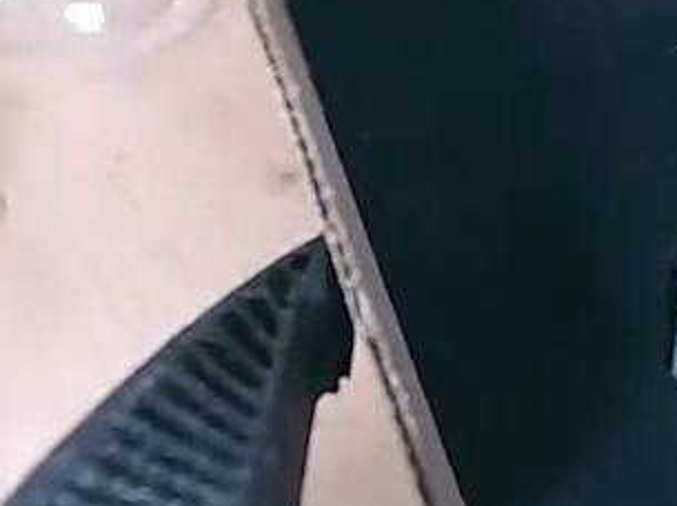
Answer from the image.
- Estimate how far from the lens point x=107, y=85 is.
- 15.4 centimetres.
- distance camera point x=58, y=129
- 15.6 centimetres.
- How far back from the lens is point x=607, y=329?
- 15.1 centimetres.
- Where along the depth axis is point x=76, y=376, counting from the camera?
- 16.0 centimetres.
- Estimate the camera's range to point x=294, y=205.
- 15.2 centimetres.
